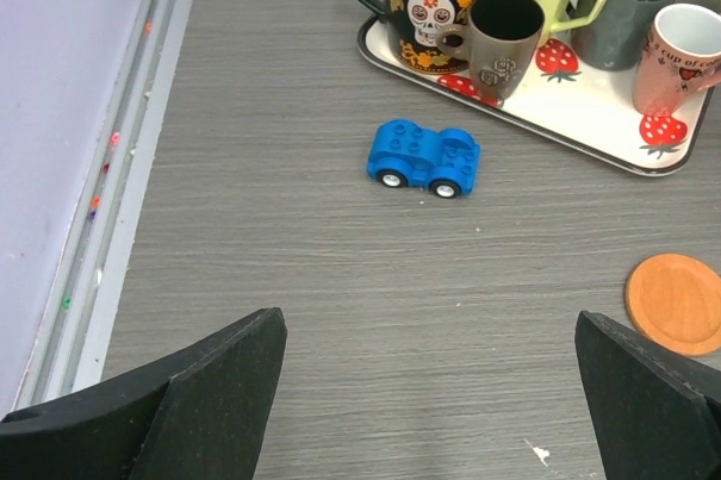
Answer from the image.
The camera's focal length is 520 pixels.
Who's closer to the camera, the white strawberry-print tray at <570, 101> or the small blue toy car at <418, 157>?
The small blue toy car
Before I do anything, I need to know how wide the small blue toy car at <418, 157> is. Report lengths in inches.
2.0 in
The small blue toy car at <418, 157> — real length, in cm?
9.2 cm
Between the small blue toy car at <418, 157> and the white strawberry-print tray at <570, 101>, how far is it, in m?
0.186 m
